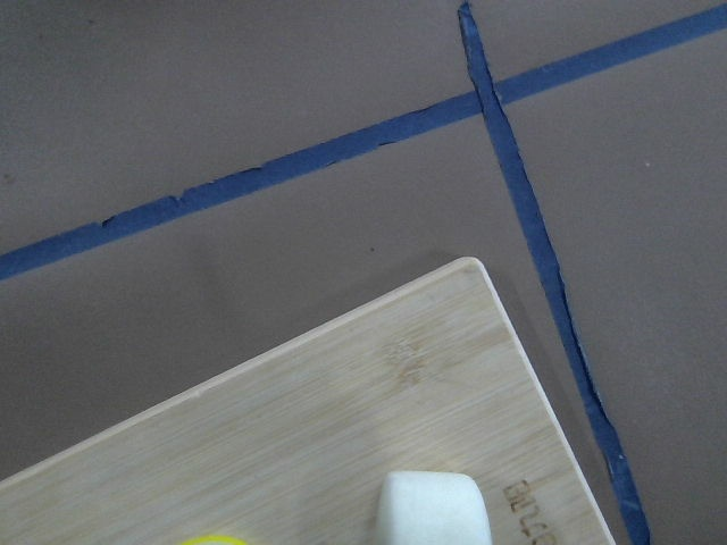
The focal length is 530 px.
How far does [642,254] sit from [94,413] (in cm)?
23.4

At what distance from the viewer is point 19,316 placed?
0.212 m

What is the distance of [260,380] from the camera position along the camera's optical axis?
0.661ft

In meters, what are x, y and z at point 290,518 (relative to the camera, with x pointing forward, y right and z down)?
(0.201, -0.028, 0.092)

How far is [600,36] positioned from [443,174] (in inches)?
3.48

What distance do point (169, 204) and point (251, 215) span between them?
0.033 m

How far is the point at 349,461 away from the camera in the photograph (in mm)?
202

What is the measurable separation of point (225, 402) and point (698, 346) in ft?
0.643

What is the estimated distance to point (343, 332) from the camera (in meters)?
0.203

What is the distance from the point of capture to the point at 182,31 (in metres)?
0.215

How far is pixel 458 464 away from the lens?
203mm

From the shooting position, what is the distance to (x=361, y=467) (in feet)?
0.663

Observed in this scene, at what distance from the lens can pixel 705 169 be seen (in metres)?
0.223

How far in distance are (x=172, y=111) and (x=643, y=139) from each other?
7.73 inches

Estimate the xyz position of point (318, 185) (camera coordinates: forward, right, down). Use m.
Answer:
(0.217, -0.019, -0.037)

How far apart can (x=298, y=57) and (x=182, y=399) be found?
0.144 m

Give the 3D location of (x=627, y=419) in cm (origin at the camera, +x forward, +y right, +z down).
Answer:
(22.1, 11.1, 6.0)

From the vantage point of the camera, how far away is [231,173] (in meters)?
0.216
